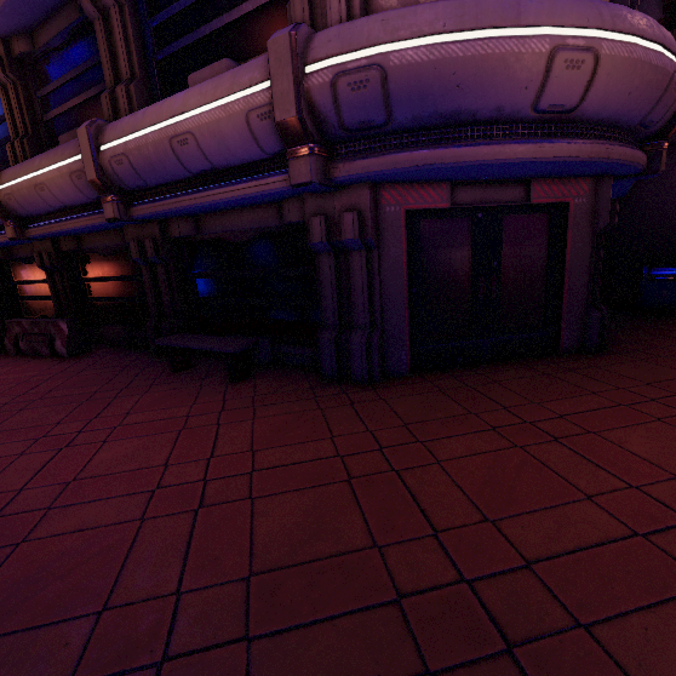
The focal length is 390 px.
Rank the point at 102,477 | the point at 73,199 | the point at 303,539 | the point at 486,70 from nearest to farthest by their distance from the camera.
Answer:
the point at 303,539 < the point at 102,477 < the point at 486,70 < the point at 73,199

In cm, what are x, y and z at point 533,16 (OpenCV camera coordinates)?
(207, -338, 412)

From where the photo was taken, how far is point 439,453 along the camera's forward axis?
3.85m

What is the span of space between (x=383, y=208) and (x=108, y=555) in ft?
16.6

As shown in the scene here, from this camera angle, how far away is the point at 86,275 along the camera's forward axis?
447 inches

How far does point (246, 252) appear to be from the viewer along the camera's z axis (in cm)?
768

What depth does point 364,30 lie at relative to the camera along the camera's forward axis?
441 centimetres

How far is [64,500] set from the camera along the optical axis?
3604 millimetres

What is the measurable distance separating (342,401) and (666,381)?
14.9 feet

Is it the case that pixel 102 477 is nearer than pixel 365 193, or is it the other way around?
pixel 102 477

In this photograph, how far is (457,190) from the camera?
5.91 metres

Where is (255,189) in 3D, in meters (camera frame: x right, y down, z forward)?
(-1.24, -2.23, 5.97)

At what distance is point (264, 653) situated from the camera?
2028mm

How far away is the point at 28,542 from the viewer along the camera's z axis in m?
3.09

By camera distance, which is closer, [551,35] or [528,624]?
[528,624]

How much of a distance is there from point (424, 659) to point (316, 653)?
0.56 m

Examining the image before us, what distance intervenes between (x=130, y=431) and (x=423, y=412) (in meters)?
3.74

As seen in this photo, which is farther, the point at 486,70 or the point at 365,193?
the point at 365,193

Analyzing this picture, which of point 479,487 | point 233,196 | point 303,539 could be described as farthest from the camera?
point 233,196

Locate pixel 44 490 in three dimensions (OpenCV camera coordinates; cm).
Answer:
(-284, 148, 382)

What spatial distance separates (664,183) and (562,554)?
1142 centimetres

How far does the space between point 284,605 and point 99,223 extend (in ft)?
29.2

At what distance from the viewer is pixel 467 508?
9.88ft
